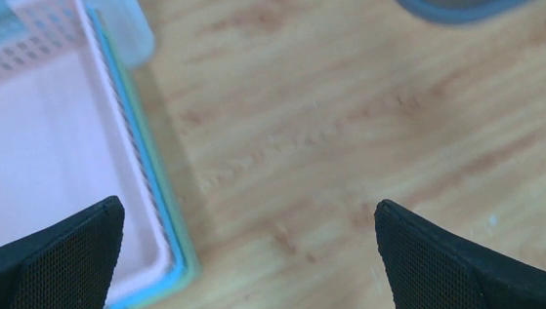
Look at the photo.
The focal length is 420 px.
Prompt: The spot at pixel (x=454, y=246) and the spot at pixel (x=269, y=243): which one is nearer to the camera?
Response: The spot at pixel (x=454, y=246).

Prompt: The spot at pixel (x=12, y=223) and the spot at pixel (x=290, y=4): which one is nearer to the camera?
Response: The spot at pixel (x=12, y=223).

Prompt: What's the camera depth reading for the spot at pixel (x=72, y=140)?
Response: 41.6 cm.

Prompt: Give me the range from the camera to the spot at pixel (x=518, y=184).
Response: 44.4 cm.

